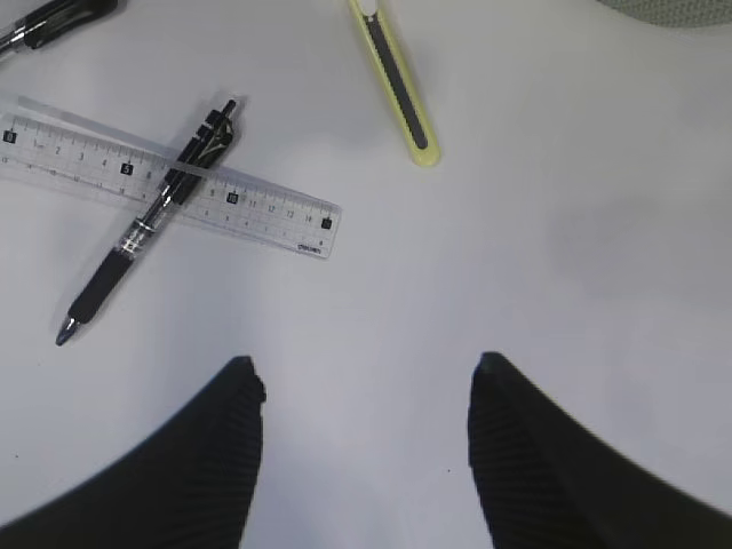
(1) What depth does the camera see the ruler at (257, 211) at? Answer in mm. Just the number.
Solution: 289
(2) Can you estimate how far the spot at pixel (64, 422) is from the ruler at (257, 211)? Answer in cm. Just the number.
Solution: 15
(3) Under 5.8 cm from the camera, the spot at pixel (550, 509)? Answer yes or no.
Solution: no
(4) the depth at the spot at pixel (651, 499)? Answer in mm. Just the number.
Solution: 69
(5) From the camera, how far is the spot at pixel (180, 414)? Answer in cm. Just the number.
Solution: 9
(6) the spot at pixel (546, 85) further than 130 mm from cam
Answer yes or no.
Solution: yes
